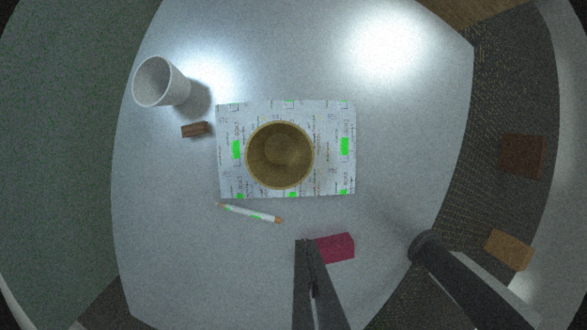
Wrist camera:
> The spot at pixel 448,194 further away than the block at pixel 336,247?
yep
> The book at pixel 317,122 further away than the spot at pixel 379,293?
nope
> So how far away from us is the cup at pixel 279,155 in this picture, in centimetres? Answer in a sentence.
The cup at pixel 279,155 appears at a camera distance of 28.9 centimetres.
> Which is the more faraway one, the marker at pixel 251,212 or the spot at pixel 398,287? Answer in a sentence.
Measured from the camera, the farther of the marker at pixel 251,212 and the spot at pixel 398,287 is the spot at pixel 398,287.
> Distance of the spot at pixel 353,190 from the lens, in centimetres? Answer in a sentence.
Relative to the camera, the spot at pixel 353,190 sits at a depth of 30.8 centimetres.
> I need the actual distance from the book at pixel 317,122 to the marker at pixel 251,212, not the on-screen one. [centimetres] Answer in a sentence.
Measured point to point, the book at pixel 317,122 and the marker at pixel 251,212 are 17.9 centimetres apart.
